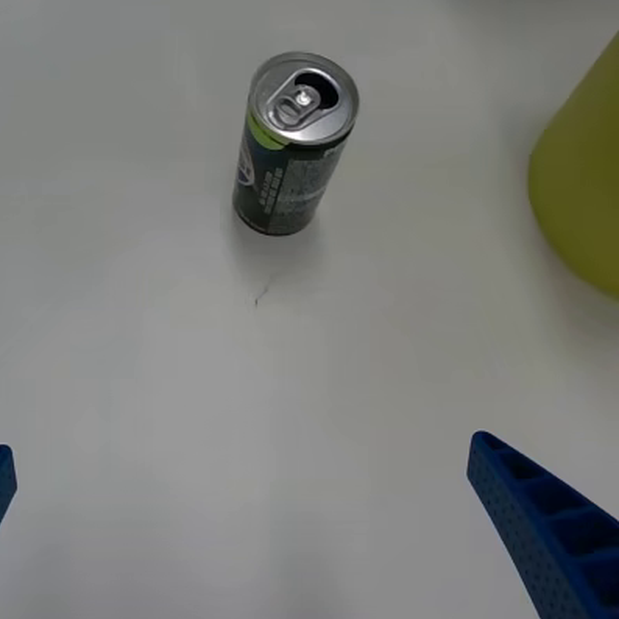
width of the small black can at pixel (x=293, y=147) = 0.047m
Euclidean distance the green bin at pixel (x=587, y=178) to the small black can at pixel (x=293, y=147) = 0.179m
